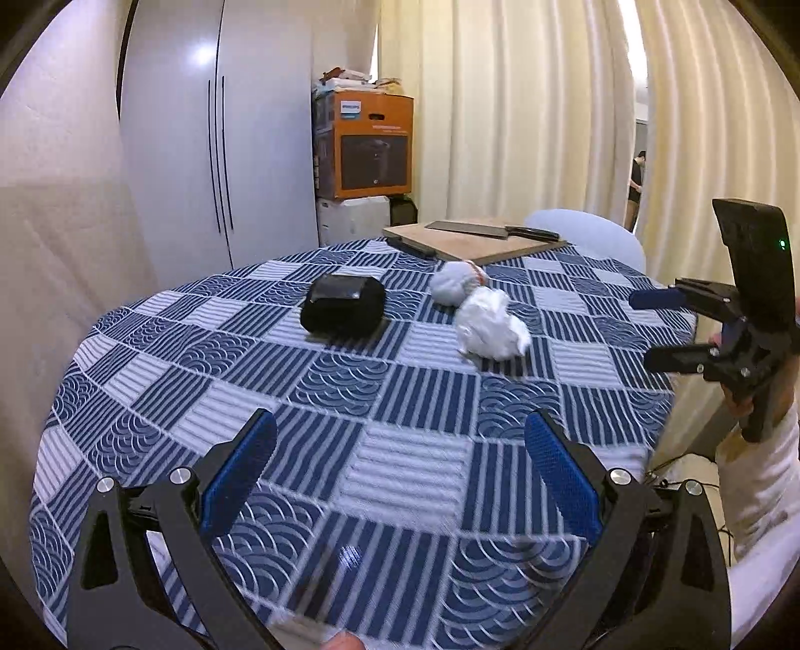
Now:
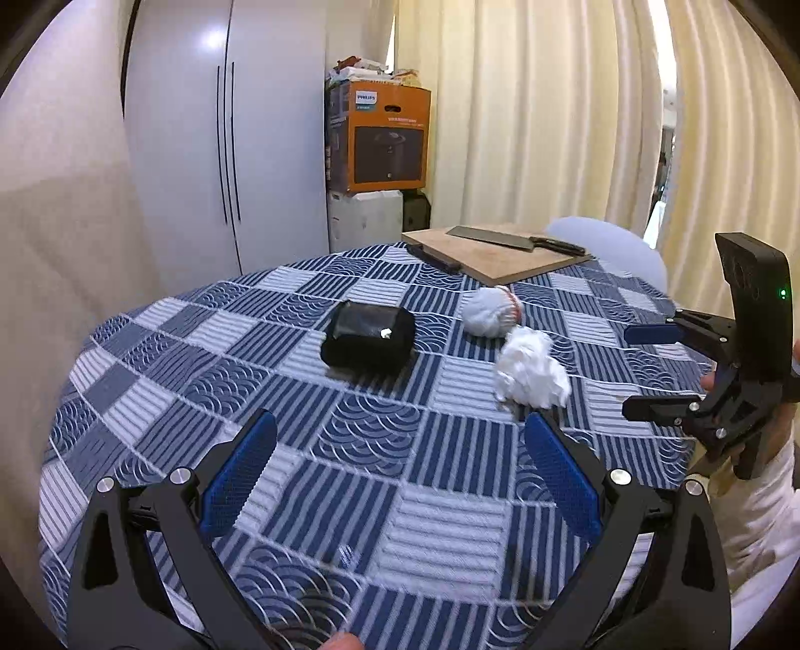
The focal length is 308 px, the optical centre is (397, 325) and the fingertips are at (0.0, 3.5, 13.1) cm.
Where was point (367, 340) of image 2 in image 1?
[339, 302]
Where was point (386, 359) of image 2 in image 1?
[359, 323]
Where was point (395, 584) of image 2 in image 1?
[356, 510]
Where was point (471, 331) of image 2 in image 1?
[440, 301]
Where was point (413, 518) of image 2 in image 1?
[376, 450]
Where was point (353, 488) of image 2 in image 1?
[323, 426]
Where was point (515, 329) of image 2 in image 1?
[475, 291]
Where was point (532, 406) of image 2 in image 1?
[494, 358]
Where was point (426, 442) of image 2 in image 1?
[392, 388]
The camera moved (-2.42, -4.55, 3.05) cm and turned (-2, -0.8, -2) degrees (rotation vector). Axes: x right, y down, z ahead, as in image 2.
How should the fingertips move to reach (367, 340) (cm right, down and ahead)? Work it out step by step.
In image 1: (339, 302)
Lens distortion: small
Without the rotation = (339, 302) rotated by (2, 0.8, 2) degrees = (344, 289)
Shift in y = 289 - 340 = -51 px
Pixels from centre = 289 - 325 = -36 px
Depth = (focal length * move down - pixels from centre * move ahead) / shift = (308 * (-4.55) - (-36) * 3.05) / (-51) = (-1401.4 - (-109.8)) / (-51) = -1291.6 / (-51) = 25.3 cm
Right of the camera = (x - centre x) * depth / focal length = (367 - 397) * 25.3 / 308 = -2.5 cm
Down from the camera = (y - centre y) * depth / focal length = (340 - 325) * 25.3 / 308 = 1.2 cm
From the fingertips = (right, down, depth) - fingertips = (-2.5, 1.2, 25.3) - (0.0, 3.5, 13.1) = (-2.5, -2.3, 12.2) cm
Would closing now pinch that exact spot? no
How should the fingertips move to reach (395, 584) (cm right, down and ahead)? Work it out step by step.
In image 1: (356, 510)
Lens distortion: too large to triangulate
Estimated depth ~ 12.8 cm
Right of the camera ~ -0.1 cm
Down from the camera ~ 14.7 cm
From the fingertips = (right, down, depth) - fingertips = (-0.1, 14.7, 12.8) - (0.0, 3.5, 13.1) = (-0.1, 11.2, -0.3) cm
Would closing now pinch that exact spot? no
